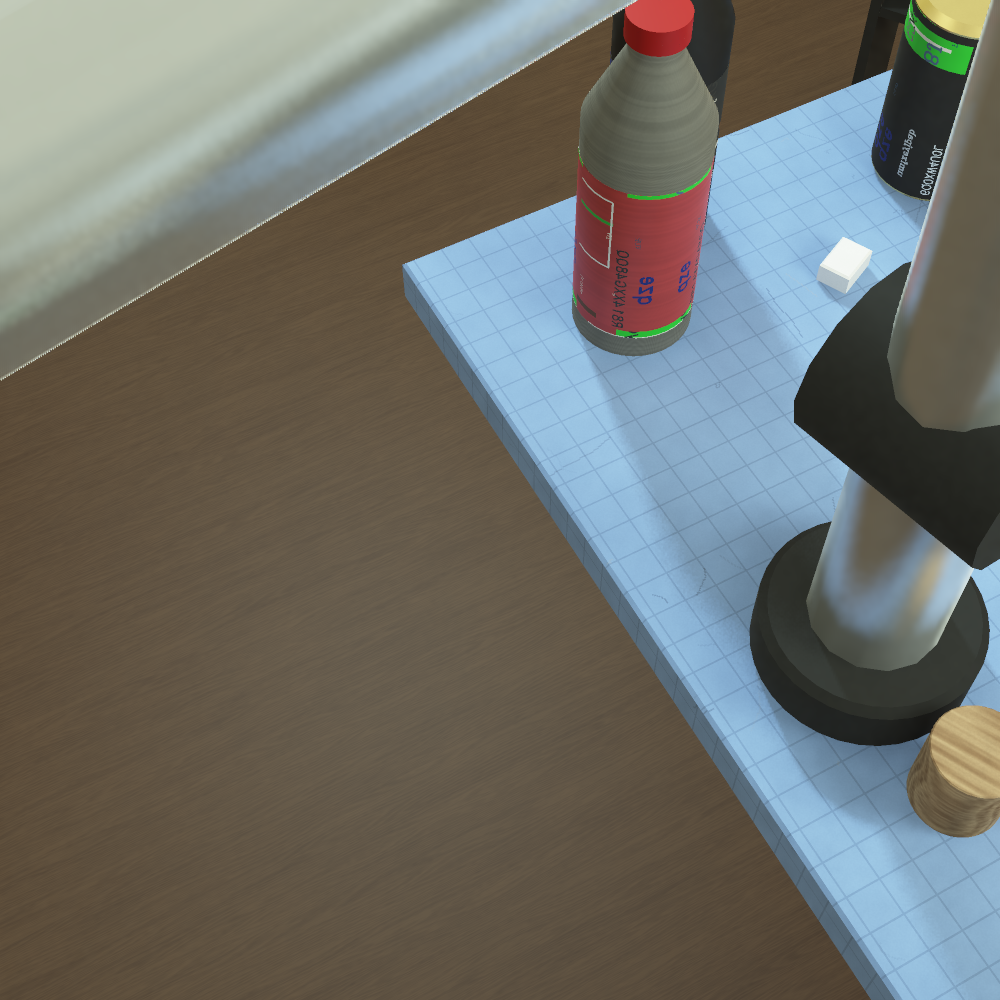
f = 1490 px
The bottle located at (643, 186) sits 0.69 m from the camera.
Of the block located at (844, 265) and the cylinder located at (959, 773), nearest the camera position is the cylinder.
When point (770, 68) and point (376, 613) are compared by distance to the camera, the closer is point (376, 613).
Of point (553, 198) and point (301, 701), the more distant from the viewpoint is point (553, 198).
The actual distance between the block located at (844, 265) and the bottle located at (643, 186) is close to 0.17 m.
The distance between the lens and point (264, 293) is 2.03 m.
